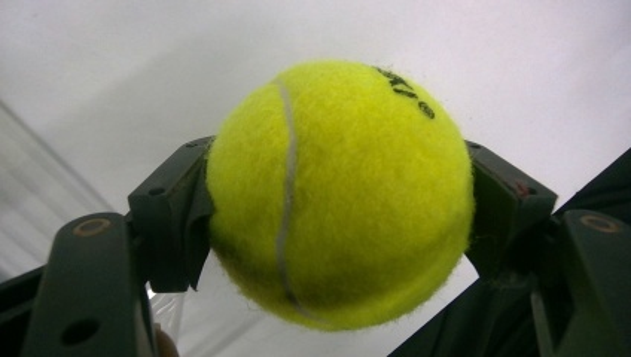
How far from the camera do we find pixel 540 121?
0.686 feet

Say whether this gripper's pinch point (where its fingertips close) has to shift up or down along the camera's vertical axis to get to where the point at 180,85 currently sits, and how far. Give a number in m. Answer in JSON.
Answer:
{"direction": "up", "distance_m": 0.038}

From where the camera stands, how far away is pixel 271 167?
6.7cm

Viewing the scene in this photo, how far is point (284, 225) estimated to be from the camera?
0.066m

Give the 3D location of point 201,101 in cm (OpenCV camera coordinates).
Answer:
(-5.3, -3.6, 15.0)

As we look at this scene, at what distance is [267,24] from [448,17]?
100 millimetres

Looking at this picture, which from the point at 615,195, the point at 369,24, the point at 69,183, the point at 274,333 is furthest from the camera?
the point at 615,195

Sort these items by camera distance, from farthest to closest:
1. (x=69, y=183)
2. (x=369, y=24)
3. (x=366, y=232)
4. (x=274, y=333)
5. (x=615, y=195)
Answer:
(x=615, y=195) > (x=274, y=333) > (x=369, y=24) > (x=69, y=183) > (x=366, y=232)

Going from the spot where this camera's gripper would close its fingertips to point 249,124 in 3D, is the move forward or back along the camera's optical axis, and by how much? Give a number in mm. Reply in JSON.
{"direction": "back", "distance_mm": 34}

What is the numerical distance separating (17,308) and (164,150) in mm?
96

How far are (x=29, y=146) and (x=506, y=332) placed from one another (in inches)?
14.41

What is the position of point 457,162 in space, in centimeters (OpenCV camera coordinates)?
(3.2, -0.4, 7.2)

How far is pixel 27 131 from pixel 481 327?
340 millimetres

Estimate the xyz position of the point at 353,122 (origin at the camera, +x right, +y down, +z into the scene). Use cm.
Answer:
(0.8, -1.2, 6.6)

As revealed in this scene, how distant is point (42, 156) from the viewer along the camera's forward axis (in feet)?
0.447

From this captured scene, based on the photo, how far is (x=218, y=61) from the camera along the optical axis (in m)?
0.148

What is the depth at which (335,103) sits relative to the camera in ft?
0.225

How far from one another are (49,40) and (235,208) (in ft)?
0.404

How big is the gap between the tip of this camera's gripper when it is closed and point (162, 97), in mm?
88

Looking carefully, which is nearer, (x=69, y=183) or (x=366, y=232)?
(x=366, y=232)

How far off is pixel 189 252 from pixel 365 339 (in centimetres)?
16.8

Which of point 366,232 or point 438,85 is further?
point 438,85

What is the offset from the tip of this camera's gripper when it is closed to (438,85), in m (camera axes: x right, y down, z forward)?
(0.065, -0.048, 0.075)

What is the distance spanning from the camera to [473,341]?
281 millimetres

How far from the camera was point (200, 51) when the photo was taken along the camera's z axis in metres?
0.145

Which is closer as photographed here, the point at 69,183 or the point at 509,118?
the point at 69,183

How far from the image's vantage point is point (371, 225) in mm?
64
